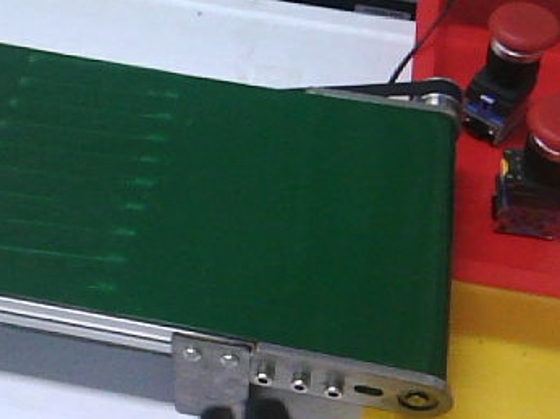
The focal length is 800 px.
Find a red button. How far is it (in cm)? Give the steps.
Pixel: (523, 26)
Opposite edges: (489, 27), (559, 27)
Size in pixels = 559 - 489 = 70 px
Actual size ≈ 3.6 cm
Depth = focal length · actual size / size in pixels = 800 · 3.6 / 70 = 41.1 cm
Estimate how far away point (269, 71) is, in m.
0.519
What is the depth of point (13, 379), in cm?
38.5
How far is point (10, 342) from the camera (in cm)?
39.7
